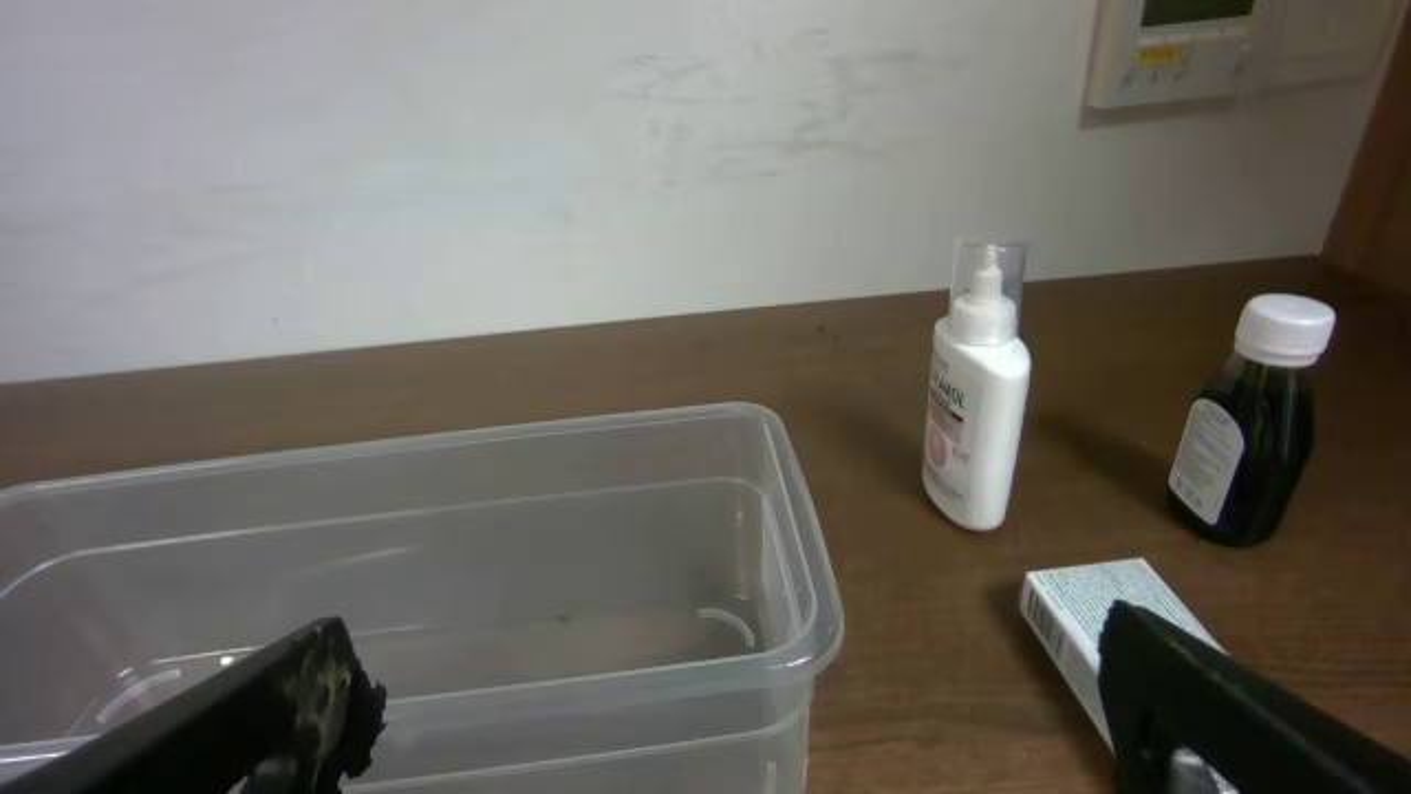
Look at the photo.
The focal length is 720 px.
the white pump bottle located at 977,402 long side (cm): 14
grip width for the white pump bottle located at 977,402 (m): 0.04
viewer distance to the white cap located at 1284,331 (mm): 288
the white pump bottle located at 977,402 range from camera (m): 0.32
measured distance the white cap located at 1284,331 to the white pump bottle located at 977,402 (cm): 12
